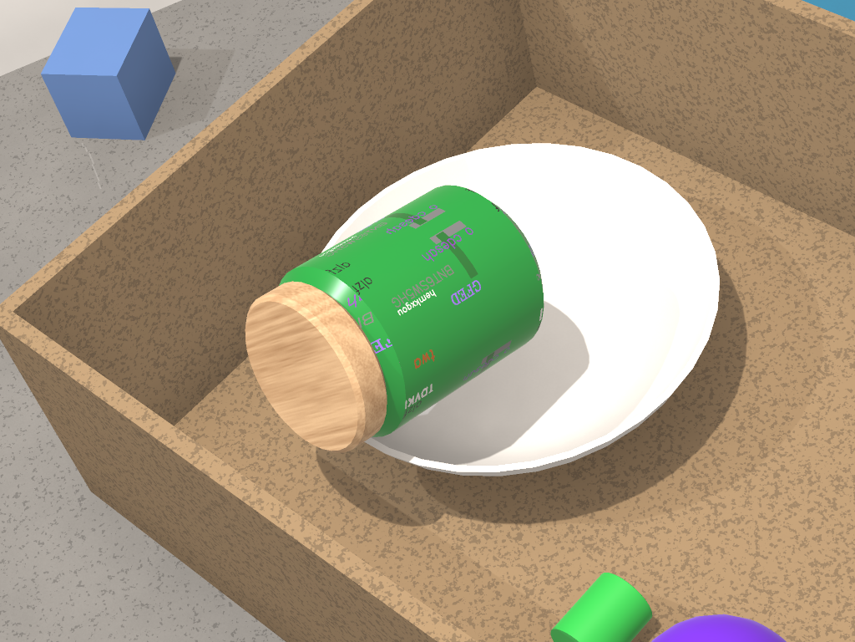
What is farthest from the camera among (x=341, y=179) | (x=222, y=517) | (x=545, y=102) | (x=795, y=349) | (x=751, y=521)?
(x=545, y=102)

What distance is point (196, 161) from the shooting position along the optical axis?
2.406ft

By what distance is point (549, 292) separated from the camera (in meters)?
0.797

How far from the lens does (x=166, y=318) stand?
76.1 cm

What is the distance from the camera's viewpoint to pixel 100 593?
0.751 meters

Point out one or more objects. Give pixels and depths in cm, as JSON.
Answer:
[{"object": "block", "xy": [108, 73], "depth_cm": 89.3}, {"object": "jar", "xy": [395, 318], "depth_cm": 67.1}]

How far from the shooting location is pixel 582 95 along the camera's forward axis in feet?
2.837

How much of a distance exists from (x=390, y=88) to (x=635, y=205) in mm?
121

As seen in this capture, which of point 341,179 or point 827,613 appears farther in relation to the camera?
point 341,179

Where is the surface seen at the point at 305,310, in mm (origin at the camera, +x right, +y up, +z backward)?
(-45, 4, -665)

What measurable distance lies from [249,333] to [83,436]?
0.082m

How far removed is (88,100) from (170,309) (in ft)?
0.634

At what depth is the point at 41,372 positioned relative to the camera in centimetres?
69.5

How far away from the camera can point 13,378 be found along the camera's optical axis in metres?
0.837

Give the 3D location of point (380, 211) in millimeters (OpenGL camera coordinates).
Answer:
(-21, 48, -799)

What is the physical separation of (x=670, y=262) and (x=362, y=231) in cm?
14.2

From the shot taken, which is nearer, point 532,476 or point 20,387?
point 532,476

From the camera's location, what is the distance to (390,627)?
0.593m
